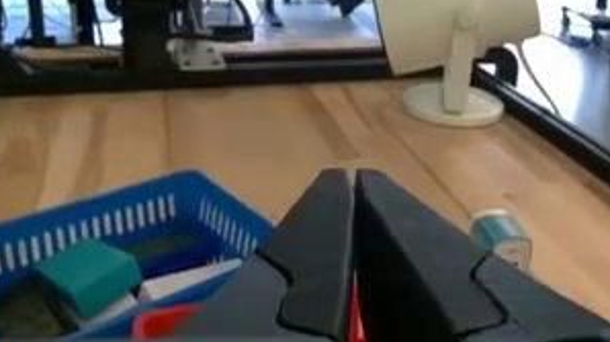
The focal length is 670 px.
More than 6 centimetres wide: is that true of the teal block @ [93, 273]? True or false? False
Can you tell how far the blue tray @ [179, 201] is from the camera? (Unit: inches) 16.5 inches
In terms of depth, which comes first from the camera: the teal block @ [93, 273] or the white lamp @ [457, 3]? The teal block
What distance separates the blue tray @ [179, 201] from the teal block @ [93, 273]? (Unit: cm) 9.1 centimetres
